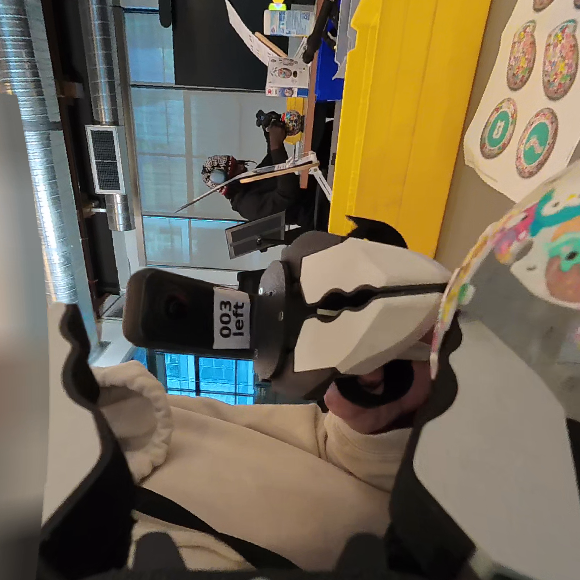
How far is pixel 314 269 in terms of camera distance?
0.207m

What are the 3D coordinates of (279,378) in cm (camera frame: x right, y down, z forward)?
(-0.8, 5.2, 22.4)

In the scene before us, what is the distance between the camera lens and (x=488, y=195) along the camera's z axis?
37.3 cm

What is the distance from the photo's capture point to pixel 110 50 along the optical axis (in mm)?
4153

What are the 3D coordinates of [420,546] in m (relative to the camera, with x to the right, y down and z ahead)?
(0.022, 0.046, 0.067)

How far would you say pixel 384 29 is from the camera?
1.302 feet

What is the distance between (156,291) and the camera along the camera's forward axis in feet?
0.717

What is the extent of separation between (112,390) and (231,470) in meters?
0.135

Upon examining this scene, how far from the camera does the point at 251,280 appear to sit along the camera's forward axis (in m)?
2.660

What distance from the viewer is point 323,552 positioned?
32.2 cm

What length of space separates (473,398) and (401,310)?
6.2cm

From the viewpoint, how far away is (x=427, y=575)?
0.067m

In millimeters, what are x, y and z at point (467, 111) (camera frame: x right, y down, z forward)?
(173, -173, 433)

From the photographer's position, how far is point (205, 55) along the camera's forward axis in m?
3.511

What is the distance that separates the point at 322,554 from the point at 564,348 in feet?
1.054
